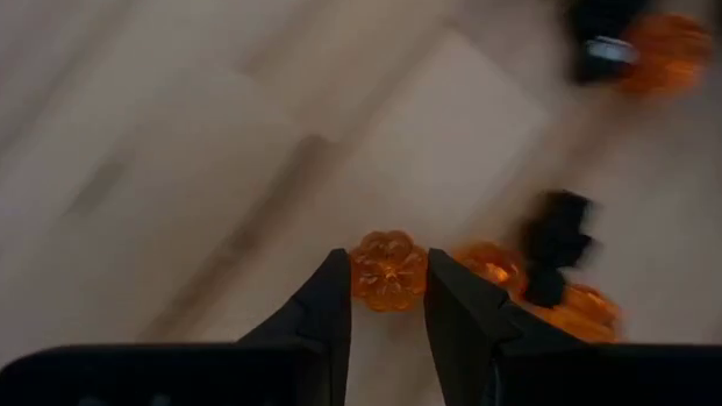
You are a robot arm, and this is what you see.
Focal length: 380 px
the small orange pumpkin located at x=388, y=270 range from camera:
10.3 cm.
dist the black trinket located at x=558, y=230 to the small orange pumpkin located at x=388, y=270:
5.3 cm.
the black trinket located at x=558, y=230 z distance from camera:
11.1 cm.
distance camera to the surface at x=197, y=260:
10.9 cm.
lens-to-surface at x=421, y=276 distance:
10.4 cm.
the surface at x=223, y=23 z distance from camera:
10.7 cm.
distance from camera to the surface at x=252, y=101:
10.9 cm.
